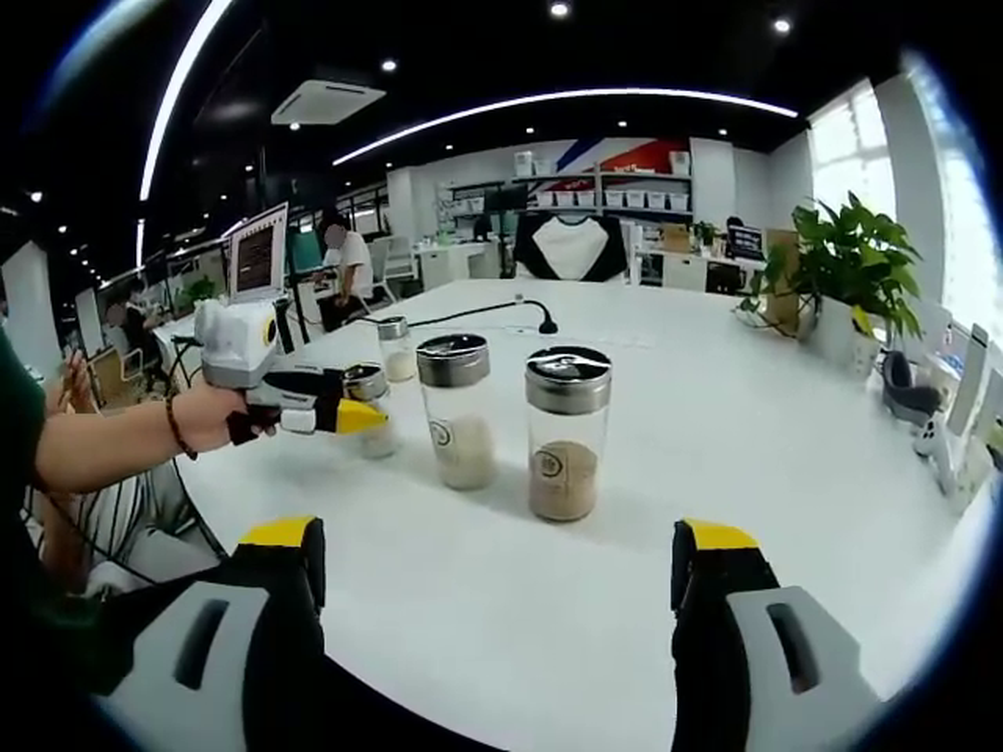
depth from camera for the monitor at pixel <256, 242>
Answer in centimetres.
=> 67.4 centimetres
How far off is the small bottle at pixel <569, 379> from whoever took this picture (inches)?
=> 7.1 inches
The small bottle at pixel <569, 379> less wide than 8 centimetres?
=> Yep
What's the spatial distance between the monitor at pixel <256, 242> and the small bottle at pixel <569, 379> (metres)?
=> 0.935 metres
